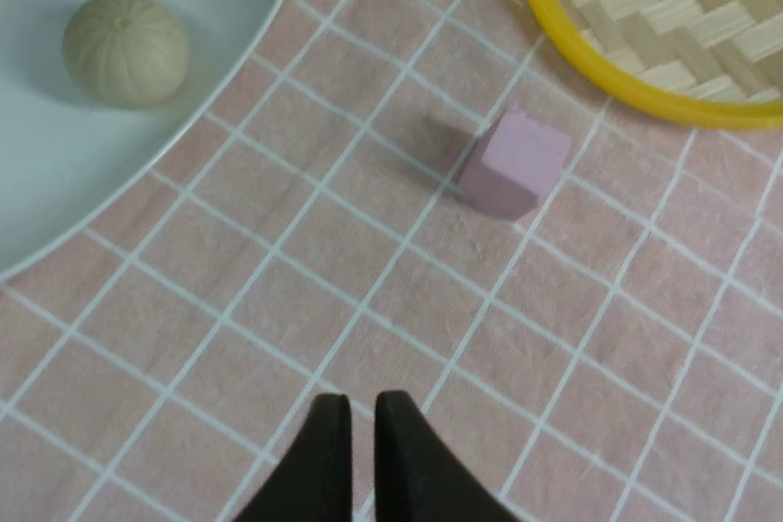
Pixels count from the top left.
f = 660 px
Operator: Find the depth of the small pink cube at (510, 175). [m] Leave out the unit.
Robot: 0.296
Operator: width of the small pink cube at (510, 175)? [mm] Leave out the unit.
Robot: 39
